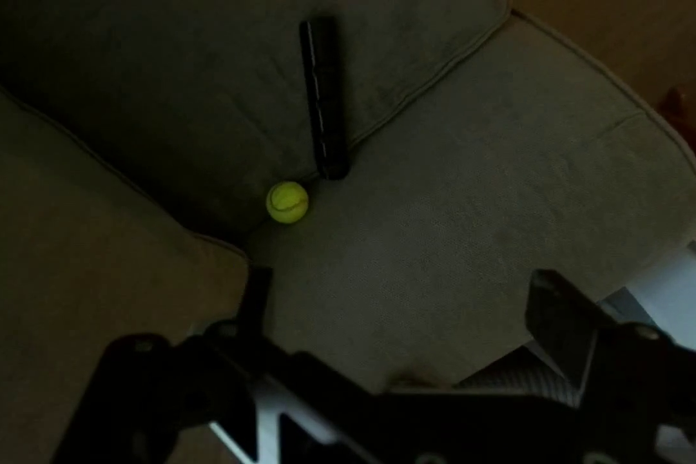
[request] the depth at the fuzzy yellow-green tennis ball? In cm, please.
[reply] From where the picture was taken, the fuzzy yellow-green tennis ball is about 68.1 cm away.
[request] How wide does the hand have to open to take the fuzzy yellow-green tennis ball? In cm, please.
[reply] In reality, the fuzzy yellow-green tennis ball is 6.3 cm wide.
